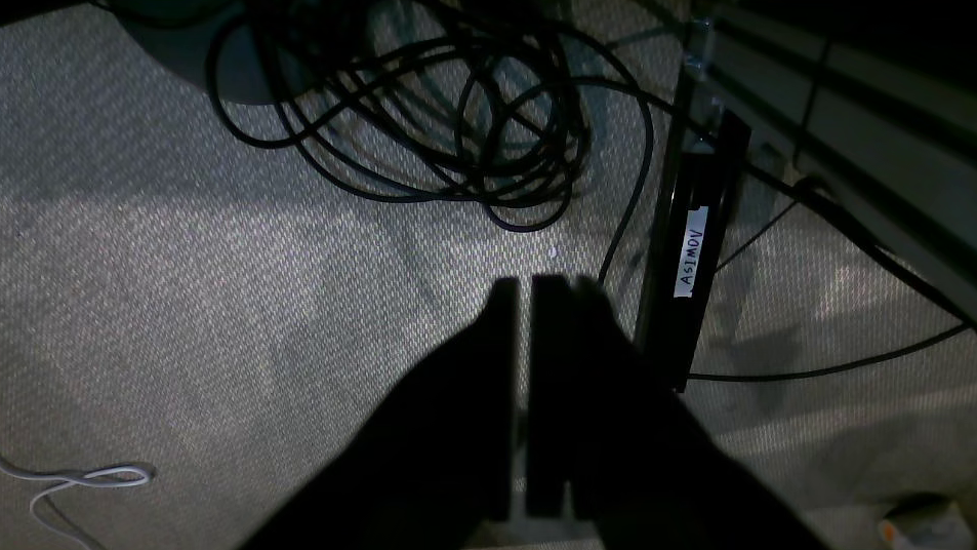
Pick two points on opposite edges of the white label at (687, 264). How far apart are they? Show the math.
Real span ≈ 10.1 cm
Opposite edges: (682, 296), (698, 208)
Apparent span = √((698 − 682)² + (296 − 208)²) = 89 px
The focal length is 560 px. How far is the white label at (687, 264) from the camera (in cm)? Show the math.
Distance from the camera = focal length × real span / apparent span = 560 × 10.1 / 89 = 63.6 cm
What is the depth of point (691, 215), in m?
0.60
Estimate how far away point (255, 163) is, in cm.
63.5
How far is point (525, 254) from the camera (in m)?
0.69
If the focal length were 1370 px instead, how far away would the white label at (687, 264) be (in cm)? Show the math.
Distance from the camera = focal length × real span / apparent span = 1370 × 10.1 / 89 = 155.5 cm
